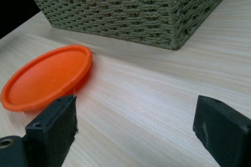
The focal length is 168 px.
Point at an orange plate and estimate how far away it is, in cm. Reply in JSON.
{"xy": [47, 77], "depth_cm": 27.4}
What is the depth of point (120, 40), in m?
0.28
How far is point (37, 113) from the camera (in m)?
0.23
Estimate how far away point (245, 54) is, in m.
0.17
